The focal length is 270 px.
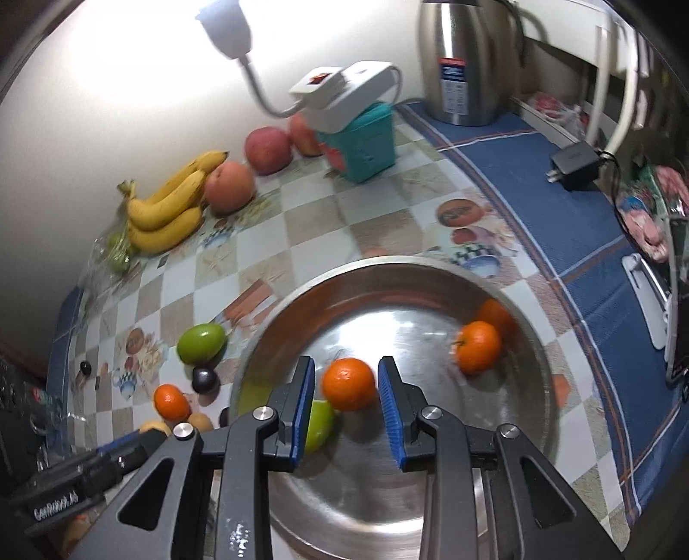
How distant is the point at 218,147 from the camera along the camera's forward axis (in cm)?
36.8

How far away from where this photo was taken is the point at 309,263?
0.260 metres

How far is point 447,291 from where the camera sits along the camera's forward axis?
194 mm

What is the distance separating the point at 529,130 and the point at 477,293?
364 mm

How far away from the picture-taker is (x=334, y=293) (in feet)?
0.701

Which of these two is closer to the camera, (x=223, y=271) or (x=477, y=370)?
(x=477, y=370)

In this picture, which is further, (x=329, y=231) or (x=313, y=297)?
(x=329, y=231)

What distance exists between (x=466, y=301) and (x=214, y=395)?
0.241m

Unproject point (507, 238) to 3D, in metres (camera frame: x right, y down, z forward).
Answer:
(0.160, -0.057, 0.218)

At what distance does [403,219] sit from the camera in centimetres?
25.8

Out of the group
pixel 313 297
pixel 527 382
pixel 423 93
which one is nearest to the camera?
pixel 527 382

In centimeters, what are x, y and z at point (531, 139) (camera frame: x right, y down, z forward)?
(29.4, -24.6, 28.0)

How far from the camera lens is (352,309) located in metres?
0.220

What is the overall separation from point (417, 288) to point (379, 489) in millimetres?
161

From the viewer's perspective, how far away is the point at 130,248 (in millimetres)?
362

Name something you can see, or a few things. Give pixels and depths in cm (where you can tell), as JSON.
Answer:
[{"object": "orange", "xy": [348, 384], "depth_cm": 12.3}, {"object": "black charger", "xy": [575, 166]}, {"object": "teal box", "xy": [364, 144], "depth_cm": 25.3}, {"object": "green fruit", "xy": [319, 424], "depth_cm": 16.5}, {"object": "bowl", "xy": [387, 508], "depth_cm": 14.6}, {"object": "steel kettle", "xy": [467, 60]}]

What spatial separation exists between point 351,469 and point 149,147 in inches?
21.94

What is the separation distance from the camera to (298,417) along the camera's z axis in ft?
0.267
